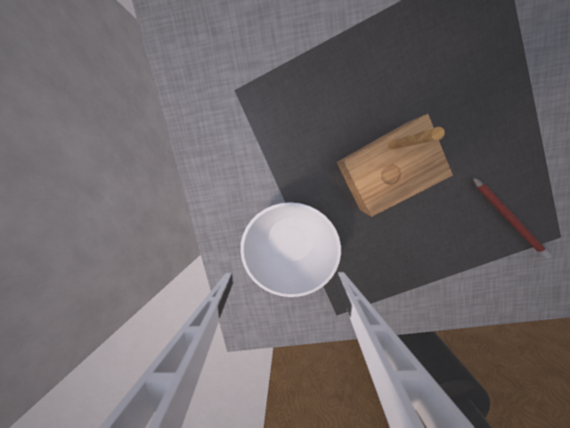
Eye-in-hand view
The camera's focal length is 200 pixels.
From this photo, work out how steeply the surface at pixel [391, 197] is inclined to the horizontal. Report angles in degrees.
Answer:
approx. 0 deg
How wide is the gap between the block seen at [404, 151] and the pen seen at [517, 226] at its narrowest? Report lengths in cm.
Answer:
approx. 4cm
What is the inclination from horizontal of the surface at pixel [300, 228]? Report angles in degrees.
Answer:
approx. 2 deg
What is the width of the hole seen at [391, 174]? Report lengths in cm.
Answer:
approx. 2cm
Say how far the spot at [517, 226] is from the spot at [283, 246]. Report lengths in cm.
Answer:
approx. 27cm
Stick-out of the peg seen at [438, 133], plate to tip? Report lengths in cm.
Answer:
approx. 6cm
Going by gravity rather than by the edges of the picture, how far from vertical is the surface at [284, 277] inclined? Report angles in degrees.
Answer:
approx. 30 deg
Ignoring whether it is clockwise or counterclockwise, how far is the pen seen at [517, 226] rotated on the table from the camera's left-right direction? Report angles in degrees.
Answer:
approx. 42 deg
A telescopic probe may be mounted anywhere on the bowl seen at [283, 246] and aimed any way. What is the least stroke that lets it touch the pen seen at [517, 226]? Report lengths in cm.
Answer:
approx. 17cm
